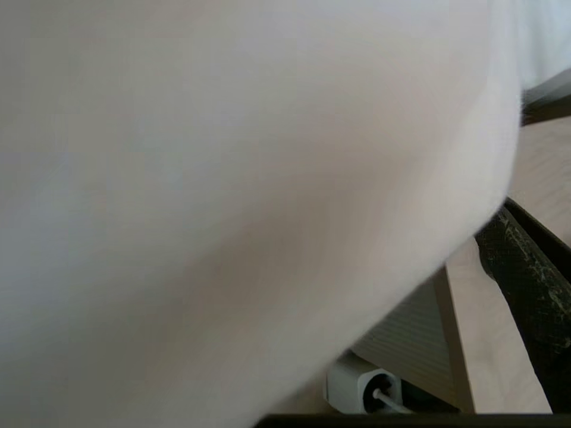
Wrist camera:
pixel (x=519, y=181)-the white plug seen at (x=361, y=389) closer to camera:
pixel (x=519, y=181)
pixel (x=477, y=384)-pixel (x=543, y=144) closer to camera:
pixel (x=477, y=384)
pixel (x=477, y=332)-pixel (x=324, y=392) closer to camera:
pixel (x=477, y=332)
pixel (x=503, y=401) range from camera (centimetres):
32.4
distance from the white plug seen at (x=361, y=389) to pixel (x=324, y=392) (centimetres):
14.5
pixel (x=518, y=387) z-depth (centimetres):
33.1
